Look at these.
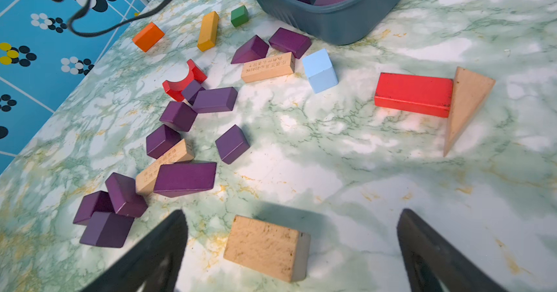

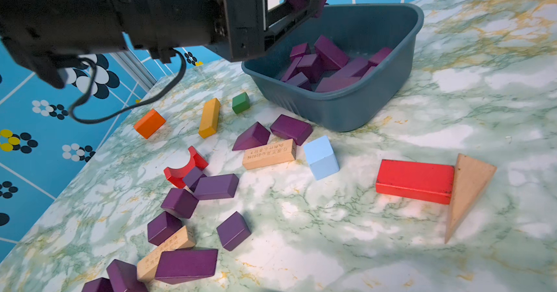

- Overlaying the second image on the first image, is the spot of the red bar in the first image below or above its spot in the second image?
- above
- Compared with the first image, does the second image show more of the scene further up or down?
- up
